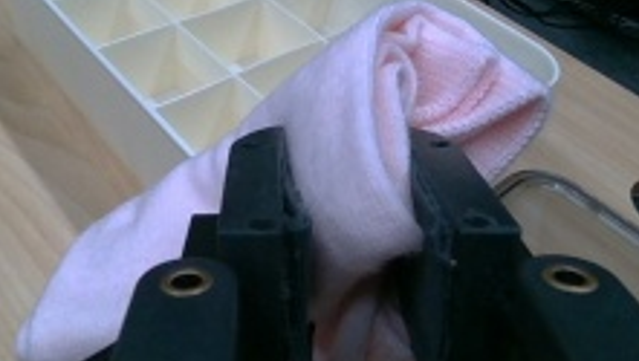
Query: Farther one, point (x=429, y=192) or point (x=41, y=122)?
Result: point (x=41, y=122)
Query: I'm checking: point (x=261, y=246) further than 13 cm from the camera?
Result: No
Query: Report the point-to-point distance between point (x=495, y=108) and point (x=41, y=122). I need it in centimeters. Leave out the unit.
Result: 31.5
